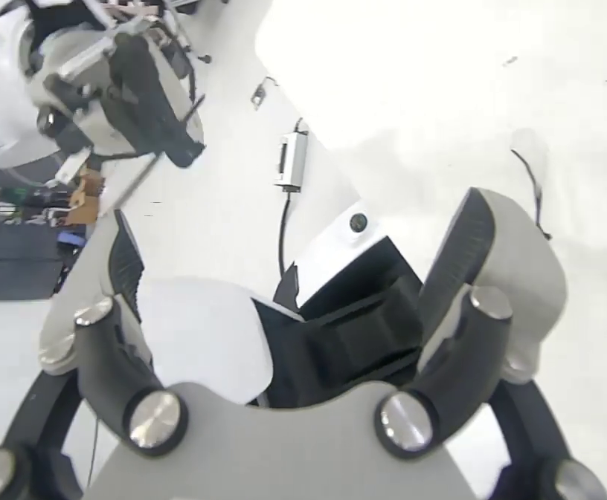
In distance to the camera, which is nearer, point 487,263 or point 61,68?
point 487,263

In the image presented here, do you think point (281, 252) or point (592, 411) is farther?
point (281, 252)

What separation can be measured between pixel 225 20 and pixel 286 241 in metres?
1.760

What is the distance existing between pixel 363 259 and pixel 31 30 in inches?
28.54

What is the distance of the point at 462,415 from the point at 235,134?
204.2 cm

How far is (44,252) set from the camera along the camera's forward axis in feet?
13.789

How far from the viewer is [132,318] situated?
86 mm

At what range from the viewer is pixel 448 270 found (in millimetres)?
94

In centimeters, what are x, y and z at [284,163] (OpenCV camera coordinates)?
(-9.0, -40.7, 145.9)

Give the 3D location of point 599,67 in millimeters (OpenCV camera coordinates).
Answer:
(240, -150, 258)

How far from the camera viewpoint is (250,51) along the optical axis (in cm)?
184.5

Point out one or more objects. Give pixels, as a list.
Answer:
- thin black strand (538, 203)

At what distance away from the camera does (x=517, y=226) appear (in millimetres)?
88

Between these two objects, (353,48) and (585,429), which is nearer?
(585,429)

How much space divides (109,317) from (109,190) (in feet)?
14.953

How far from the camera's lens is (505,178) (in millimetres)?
310

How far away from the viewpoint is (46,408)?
72 millimetres

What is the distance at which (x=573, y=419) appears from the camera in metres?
0.290
